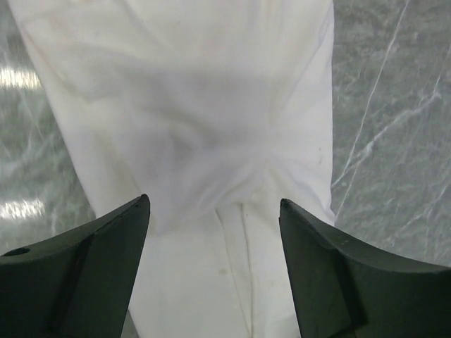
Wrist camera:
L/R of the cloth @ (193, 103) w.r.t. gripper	Left.
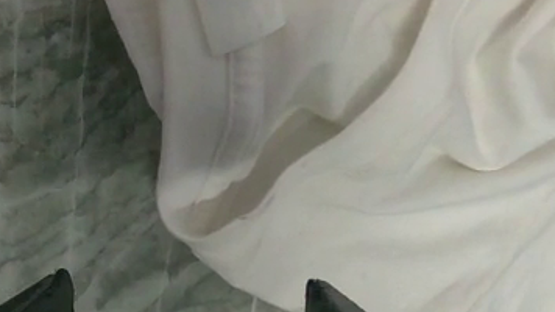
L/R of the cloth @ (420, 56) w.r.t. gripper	Right.
